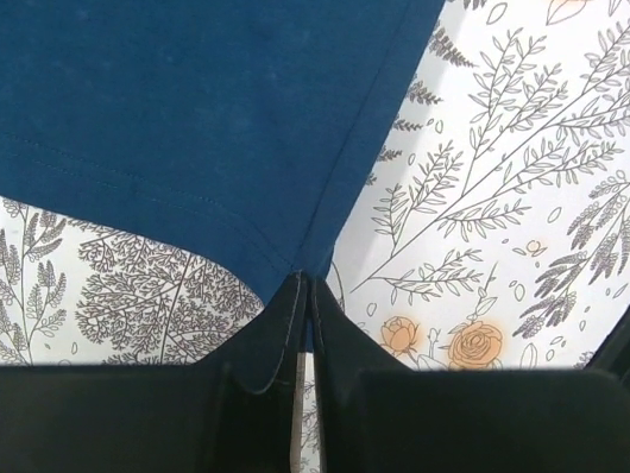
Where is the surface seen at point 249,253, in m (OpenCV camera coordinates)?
(-0.028, 0.007, 0.201)

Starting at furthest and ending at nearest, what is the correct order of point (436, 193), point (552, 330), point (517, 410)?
1. point (552, 330)
2. point (436, 193)
3. point (517, 410)

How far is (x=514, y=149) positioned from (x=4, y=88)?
0.20 m

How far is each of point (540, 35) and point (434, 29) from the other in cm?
4.2

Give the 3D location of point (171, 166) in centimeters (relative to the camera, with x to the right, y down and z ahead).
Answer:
(-5.7, -2.8, 18.5)

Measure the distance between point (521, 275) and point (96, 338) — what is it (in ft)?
0.65

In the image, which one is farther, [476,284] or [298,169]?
[476,284]

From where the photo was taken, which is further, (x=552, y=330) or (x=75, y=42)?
(x=552, y=330)

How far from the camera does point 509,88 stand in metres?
0.18

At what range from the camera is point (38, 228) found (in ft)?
0.63

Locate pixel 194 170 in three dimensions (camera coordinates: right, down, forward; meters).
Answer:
(-0.048, -0.027, 0.186)

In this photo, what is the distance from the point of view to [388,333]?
0.733 feet

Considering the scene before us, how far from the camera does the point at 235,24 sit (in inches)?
6.63

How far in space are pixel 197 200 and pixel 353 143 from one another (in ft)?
0.22

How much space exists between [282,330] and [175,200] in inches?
4.40

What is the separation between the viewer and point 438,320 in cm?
22.3

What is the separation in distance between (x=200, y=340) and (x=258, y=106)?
110 millimetres

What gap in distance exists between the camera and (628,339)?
0.777 feet

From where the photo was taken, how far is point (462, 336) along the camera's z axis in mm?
227

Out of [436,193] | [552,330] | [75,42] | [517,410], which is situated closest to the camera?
[517,410]

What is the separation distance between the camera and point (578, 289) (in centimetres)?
22.2

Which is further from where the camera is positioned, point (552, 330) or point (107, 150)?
point (552, 330)

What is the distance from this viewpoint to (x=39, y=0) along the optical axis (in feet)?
0.52
